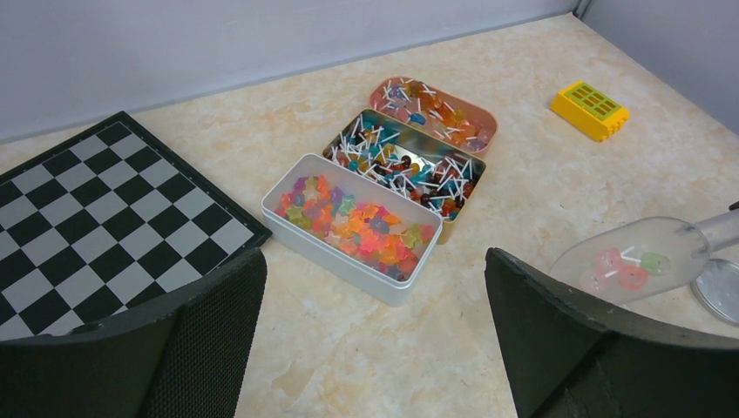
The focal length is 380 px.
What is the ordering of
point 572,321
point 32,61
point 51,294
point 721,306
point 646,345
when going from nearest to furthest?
point 646,345 < point 572,321 < point 51,294 < point 721,306 < point 32,61

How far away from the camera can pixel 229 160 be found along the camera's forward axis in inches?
20.72

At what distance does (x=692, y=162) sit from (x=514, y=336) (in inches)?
25.48

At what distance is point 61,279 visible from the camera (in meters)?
0.396

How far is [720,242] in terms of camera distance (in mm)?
297

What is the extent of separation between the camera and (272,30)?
1.953 ft

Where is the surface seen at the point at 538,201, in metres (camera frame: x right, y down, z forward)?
(0.223, -0.010, 0.516)

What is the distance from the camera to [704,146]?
1.953 ft

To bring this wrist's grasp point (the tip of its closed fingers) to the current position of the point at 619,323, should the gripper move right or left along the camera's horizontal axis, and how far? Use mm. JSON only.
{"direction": "right", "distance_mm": 50}

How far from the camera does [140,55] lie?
538 millimetres

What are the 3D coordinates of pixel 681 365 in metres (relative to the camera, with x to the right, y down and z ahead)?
(0.045, 0.023, 0.055)

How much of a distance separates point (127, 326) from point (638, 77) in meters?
0.865

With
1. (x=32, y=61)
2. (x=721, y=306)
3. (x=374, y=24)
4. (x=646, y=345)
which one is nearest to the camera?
(x=646, y=345)

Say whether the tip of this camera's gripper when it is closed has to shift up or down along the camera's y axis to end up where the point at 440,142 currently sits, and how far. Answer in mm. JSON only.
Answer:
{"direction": "up", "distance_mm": 108}

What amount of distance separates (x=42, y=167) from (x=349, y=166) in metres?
0.392

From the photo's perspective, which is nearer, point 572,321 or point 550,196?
point 572,321

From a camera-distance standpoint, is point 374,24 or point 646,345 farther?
point 374,24

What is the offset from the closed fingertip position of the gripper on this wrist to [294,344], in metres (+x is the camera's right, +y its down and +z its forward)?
(-0.085, 0.122, 0.242)

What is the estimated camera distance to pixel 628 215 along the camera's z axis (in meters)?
0.511

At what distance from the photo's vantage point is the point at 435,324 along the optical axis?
1.351ft

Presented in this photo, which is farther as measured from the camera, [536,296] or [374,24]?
[374,24]

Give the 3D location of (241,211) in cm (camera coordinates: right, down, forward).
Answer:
(-16.2, 0.2, 45.7)

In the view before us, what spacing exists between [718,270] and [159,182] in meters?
0.707

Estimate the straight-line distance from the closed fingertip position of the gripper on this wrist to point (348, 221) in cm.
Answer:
31.5

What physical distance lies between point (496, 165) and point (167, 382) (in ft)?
1.741

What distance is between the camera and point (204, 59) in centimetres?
58.2

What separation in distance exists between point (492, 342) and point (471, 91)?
16.52 inches
